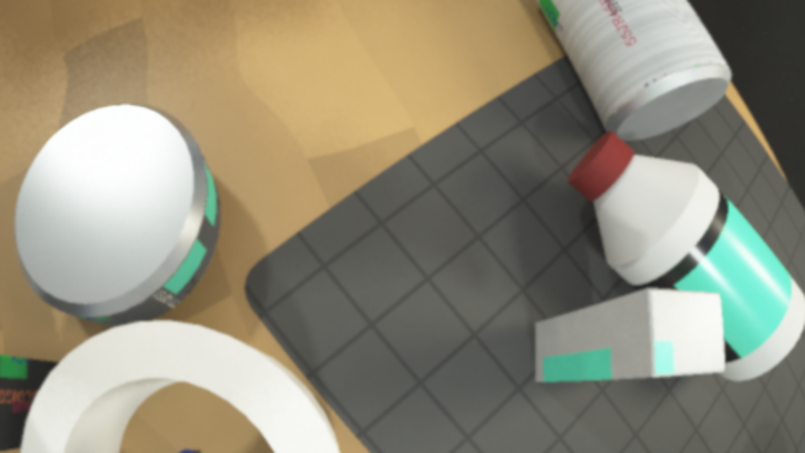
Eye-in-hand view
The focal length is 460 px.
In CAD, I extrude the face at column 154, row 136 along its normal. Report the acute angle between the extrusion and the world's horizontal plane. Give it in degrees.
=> Around 90 deg
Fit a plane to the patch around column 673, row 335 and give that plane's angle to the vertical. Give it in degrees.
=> Around 90 deg
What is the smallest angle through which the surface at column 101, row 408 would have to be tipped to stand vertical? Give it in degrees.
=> Around 0 deg
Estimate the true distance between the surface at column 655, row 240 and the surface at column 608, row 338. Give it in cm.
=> Around 5.1cm
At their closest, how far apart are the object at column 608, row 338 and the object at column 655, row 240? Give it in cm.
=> Around 1.5cm
